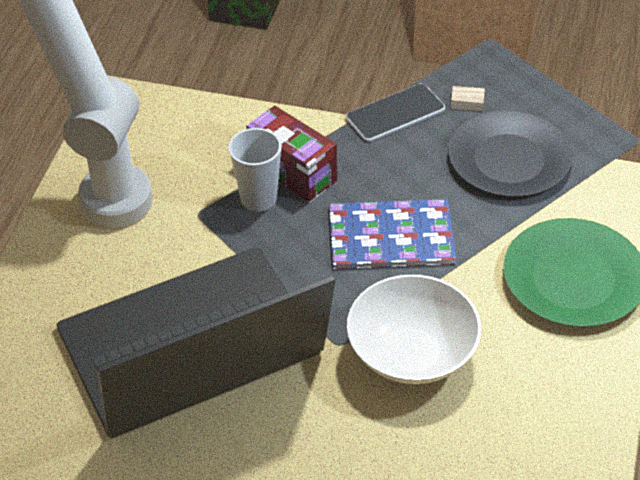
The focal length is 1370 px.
Of the plate @ (574, 271) and the laptop @ (198, 351), the one nearer the lens is the laptop.
The laptop @ (198, 351) and the bowl @ (413, 328) sit about 0.35m from each other.
From the surface at (201, 196) to the surface at (471, 377) it is 0.52m.
The distance from the camera to the surface at (509, 258) is 1.97m.
The bowl @ (413, 328) sits 1.91m from the camera.
